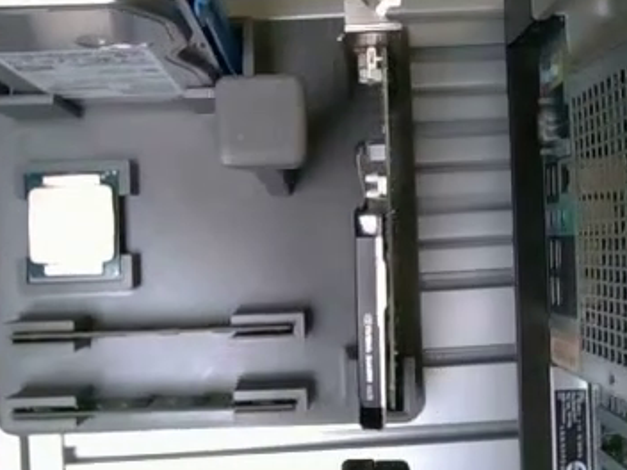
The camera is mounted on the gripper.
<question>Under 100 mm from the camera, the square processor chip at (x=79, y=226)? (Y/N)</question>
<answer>N</answer>
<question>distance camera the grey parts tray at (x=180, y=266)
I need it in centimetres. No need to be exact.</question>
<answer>Approximately 36 cm</answer>
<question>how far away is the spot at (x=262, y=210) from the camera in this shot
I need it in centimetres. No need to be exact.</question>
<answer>Approximately 36 cm</answer>
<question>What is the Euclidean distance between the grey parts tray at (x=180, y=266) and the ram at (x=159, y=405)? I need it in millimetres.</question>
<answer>Approximately 70 mm</answer>
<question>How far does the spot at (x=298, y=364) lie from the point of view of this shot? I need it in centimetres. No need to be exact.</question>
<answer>Approximately 36 cm</answer>
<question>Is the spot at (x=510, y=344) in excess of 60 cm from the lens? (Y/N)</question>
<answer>N</answer>
